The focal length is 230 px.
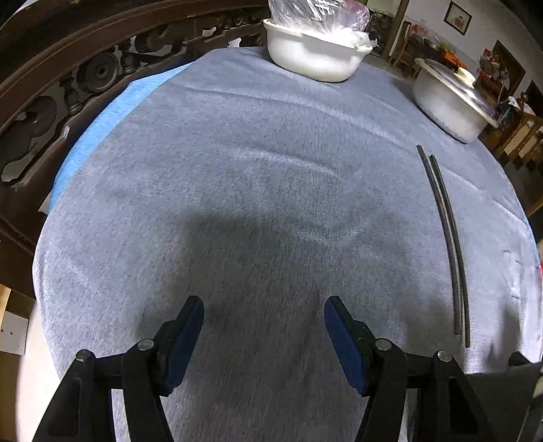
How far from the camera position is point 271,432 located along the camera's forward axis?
8.8 cm

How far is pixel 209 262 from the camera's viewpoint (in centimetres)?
13.8

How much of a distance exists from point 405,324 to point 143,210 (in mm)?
211

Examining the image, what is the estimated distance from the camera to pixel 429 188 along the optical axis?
0.215 meters

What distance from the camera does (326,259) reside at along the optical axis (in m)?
0.151

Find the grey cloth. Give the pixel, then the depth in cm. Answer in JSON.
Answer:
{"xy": [262, 143], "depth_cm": 20.1}

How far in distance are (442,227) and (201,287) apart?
0.232 m

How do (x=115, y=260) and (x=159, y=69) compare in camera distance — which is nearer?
(x=115, y=260)

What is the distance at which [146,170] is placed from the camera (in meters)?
0.168

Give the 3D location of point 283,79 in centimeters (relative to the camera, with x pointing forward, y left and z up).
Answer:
(28.6, -1.9, 20.8)

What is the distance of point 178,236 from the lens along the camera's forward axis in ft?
0.472

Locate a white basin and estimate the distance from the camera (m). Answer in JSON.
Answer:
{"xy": [310, 58], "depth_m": 0.266}

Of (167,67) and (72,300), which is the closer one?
(72,300)

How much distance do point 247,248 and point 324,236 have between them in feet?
0.184

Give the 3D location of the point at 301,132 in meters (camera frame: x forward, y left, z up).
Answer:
(0.219, -0.031, 0.091)

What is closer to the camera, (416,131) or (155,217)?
(155,217)

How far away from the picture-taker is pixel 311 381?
0.108 meters

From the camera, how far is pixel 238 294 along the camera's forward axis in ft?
0.428

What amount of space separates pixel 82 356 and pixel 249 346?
0.295 ft
